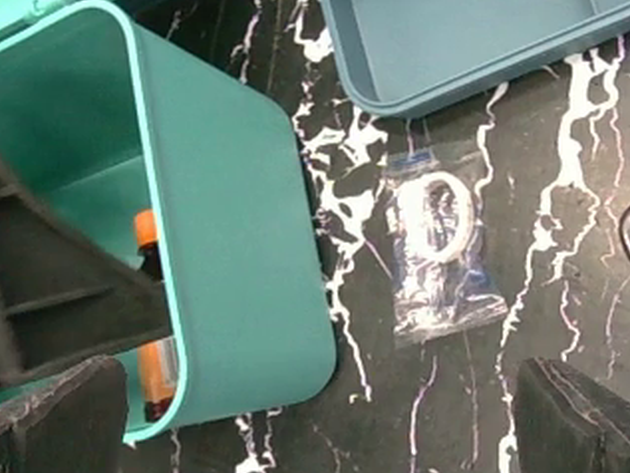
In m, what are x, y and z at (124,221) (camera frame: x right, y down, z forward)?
(-0.102, -0.008, 0.430)

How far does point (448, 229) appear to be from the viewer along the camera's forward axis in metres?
0.33

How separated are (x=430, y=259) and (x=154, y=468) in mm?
190

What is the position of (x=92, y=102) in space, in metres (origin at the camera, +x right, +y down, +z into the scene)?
(-0.101, -0.061, 0.368)

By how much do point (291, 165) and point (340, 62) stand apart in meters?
0.05

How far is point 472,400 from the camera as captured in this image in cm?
33.1

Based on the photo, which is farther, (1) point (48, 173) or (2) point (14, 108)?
(1) point (48, 173)

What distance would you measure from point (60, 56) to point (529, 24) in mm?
195

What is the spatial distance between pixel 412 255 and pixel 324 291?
0.06 meters

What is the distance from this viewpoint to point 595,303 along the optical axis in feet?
1.02

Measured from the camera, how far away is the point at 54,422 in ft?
0.38

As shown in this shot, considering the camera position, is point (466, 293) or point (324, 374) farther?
point (324, 374)

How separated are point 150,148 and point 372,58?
140 mm

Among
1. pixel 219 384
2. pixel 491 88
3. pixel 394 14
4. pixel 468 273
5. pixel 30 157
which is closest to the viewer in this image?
pixel 219 384

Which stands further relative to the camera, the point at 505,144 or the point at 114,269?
the point at 505,144

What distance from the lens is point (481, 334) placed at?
13.08 inches

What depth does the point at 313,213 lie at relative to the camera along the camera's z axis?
37.8cm

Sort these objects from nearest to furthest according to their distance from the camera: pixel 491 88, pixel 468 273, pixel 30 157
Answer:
pixel 468 273, pixel 491 88, pixel 30 157

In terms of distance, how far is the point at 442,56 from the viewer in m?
0.35

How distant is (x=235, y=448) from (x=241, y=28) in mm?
212

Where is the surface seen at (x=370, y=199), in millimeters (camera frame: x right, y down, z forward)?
(26, -17, 364)

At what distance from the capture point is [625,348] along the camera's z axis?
0.30 m

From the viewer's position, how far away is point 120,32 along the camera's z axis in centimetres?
30.9
